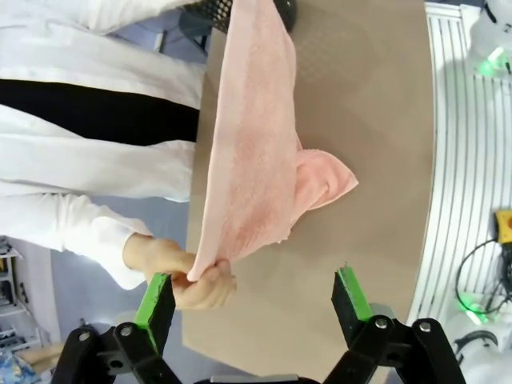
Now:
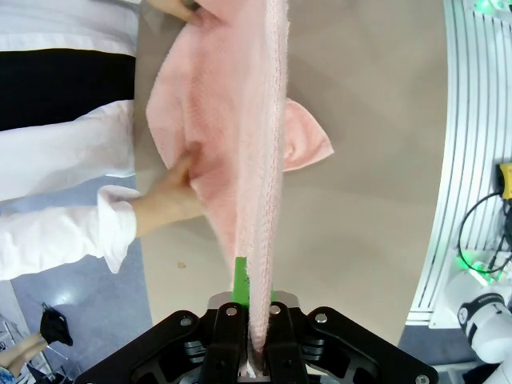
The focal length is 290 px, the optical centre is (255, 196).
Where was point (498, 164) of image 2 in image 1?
[495, 212]
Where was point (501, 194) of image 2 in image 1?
[497, 240]
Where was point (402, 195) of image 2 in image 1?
[391, 232]
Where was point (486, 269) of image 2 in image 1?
[483, 310]
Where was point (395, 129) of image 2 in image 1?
[387, 178]
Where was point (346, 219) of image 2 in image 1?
[345, 250]
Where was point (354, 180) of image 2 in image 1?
[353, 218]
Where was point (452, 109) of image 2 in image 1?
[450, 164]
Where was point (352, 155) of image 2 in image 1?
[351, 198]
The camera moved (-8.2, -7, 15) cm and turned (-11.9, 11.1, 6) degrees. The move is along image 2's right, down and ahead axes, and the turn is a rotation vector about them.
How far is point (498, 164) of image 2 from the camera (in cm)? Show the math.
Match in image 1: (495, 212)
Lens distortion: too large to triangulate
Depth ≈ 52.0 cm
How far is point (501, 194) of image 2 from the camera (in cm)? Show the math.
Match in image 1: (497, 240)
Lens distortion: too large to triangulate
Depth ≈ 51.5 cm
